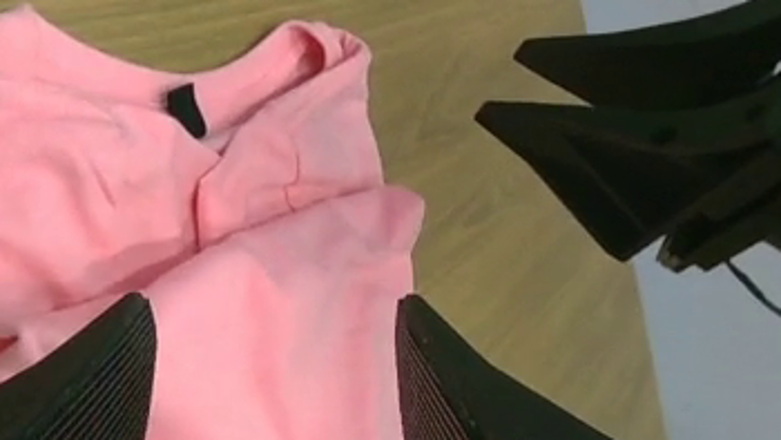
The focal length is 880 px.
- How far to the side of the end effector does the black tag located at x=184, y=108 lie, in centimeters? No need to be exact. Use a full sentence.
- Seen from the wrist camera, the black tag located at x=184, y=108 is offset from the fingertips by 4 centimeters left.
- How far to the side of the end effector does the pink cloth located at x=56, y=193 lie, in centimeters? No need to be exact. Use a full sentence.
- Seen from the wrist camera, the pink cloth located at x=56, y=193 is offset from the fingertips by 7 centimeters left.
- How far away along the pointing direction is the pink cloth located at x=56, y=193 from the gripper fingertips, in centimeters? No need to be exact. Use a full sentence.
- Ignoring sideways offset, the pink cloth located at x=56, y=193 is ahead of the fingertips along the gripper's pointing direction by 9 centimeters.
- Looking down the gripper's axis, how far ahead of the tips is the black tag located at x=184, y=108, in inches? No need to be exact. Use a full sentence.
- In the gripper's forward direction, the gap from the tips to the black tag located at x=184, y=108 measures 6 inches.
